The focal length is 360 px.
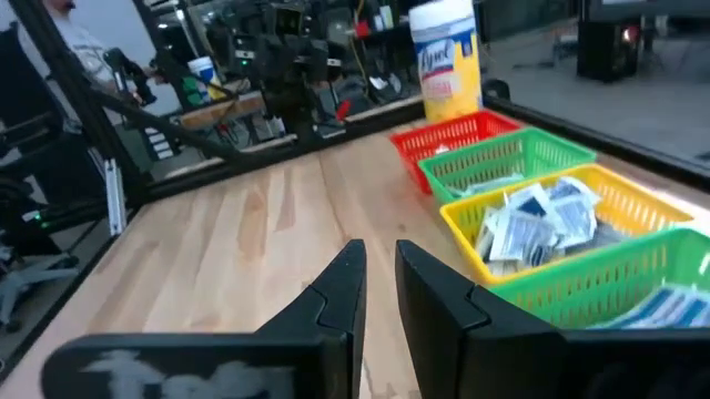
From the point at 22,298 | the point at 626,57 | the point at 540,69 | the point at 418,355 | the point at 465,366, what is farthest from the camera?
the point at 540,69

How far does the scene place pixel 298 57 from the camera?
0.57m

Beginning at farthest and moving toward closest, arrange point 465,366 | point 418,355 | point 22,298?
point 22,298
point 418,355
point 465,366

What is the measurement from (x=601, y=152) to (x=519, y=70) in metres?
4.38

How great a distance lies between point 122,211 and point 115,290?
0.26 m

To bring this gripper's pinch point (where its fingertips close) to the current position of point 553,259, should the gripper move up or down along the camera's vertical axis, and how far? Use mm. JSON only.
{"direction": "down", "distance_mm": 27}

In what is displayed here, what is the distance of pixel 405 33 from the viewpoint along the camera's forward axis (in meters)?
4.00

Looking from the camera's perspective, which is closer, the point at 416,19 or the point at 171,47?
the point at 416,19

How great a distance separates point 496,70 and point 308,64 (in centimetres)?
445.1

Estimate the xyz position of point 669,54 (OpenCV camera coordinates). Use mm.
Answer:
(2810, -1297, 3189)

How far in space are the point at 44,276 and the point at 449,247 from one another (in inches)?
105.61

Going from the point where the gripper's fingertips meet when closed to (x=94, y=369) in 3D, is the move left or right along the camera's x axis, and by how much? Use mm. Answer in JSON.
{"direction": "left", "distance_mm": 36}

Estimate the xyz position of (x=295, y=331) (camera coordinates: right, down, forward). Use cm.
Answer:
(-0.9, 2.1, 5.7)

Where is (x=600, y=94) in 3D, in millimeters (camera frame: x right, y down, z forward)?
(2063, -883, 2994)

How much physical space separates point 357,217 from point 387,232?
0.06 metres

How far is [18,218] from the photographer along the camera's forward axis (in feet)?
2.33

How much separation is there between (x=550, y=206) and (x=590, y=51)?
12.435 feet

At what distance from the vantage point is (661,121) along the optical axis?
7.744 feet

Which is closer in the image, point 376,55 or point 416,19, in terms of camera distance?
point 416,19

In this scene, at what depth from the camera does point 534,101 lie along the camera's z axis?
10.730 feet

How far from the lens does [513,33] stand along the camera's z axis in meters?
5.35

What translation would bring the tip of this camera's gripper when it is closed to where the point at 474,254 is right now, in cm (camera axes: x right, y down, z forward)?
(8.0, 2.3, 16.4)

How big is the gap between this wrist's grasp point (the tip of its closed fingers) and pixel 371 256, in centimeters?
29.1

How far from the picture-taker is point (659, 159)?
0.39 metres

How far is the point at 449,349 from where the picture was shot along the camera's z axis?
0.07m

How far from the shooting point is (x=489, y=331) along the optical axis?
5.6cm

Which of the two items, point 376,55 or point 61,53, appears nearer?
point 61,53
